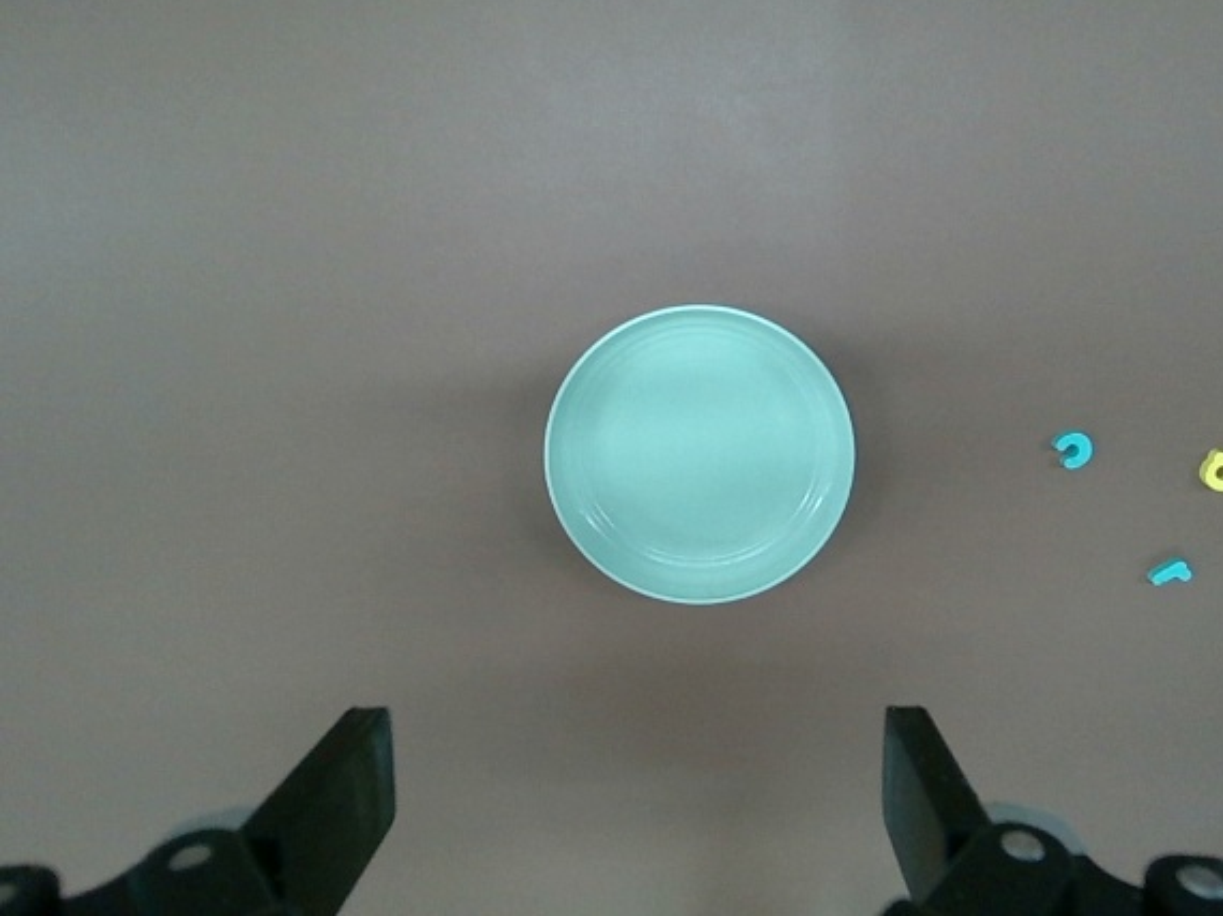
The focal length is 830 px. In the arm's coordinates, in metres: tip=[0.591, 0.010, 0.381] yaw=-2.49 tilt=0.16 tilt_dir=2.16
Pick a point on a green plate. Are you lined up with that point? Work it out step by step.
Green plate: at (700, 453)
Going straight down, the gripper lands at: (682, 359)
Error right in the image ≈ 0.010 m
Error up in the image ≈ -0.062 m
Image right, in the arm's axes = (cos(yaw), sin(yaw)) = (cos(-2.49), sin(-2.49)) = (-0.795, -0.606)
Image up, in the arm's axes = (-sin(yaw), cos(yaw)) = (0.606, -0.795)
Move = error right · image right + error up · image up = 0.010 · (-0.795, -0.606) + (-0.062) · (0.606, -0.795) = (-0.046, 0.043) m
New position = tip + move = (0.591, 0.010) + (-0.046, 0.043) = (0.545, 0.053) m
Distance to move = √((-0.046)² + 0.043²) = 0.063 m
Lined up (within 0.02 m)? 0.063 ≥ 0.02, so no
